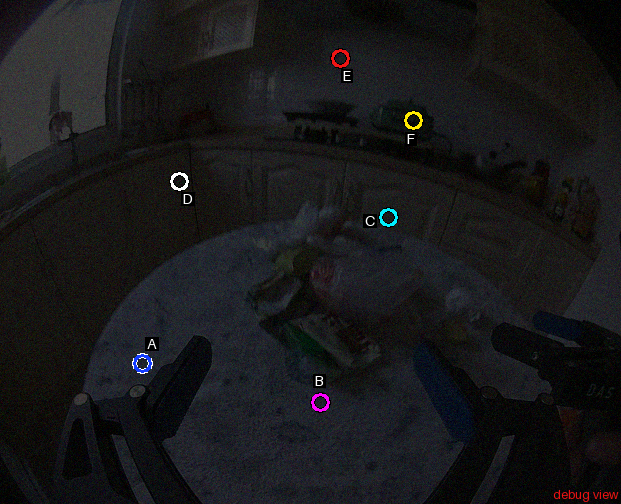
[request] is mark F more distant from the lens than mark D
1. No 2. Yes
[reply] 1. No
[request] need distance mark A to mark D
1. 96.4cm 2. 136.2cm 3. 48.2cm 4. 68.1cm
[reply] 1. 96.4cm
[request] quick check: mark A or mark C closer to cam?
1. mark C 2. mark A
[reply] 2. mark A
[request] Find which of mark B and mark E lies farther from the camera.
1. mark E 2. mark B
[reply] 1. mark E
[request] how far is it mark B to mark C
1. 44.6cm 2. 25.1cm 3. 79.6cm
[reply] 3. 79.6cm
